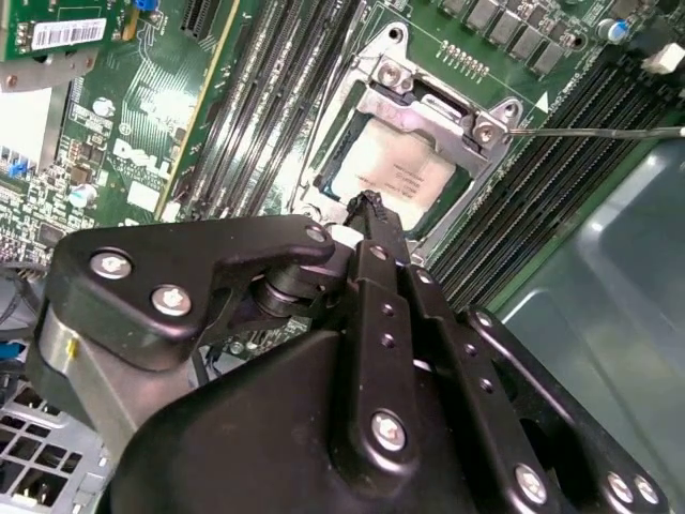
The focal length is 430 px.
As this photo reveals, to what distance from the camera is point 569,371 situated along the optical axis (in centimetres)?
17.1

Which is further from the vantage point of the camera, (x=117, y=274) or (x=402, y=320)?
(x=402, y=320)

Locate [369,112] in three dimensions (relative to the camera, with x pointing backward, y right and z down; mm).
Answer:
(-163, 11, -54)

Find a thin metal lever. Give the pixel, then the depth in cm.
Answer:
(599,133), 17.3 cm

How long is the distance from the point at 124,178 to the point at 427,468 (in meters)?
0.184

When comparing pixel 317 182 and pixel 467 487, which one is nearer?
pixel 467 487

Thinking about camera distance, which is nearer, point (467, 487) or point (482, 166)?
point (467, 487)

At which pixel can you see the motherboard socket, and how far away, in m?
(428,99), 0.161 m

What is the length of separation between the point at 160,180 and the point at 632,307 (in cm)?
20.6

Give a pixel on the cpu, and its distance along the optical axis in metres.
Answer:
[398,171], 0.181 metres

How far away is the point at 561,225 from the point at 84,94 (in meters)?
0.219

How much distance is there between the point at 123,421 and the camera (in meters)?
0.064

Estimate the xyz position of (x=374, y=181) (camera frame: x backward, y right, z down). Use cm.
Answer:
(-18.4, 1.4, -3.1)

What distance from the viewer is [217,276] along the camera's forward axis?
90 mm

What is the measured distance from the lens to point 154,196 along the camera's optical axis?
0.658 feet

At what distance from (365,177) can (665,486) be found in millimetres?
145

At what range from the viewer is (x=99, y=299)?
0.067m

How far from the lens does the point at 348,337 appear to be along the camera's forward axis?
0.087 metres

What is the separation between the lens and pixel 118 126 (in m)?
0.183

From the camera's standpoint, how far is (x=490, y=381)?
90 mm
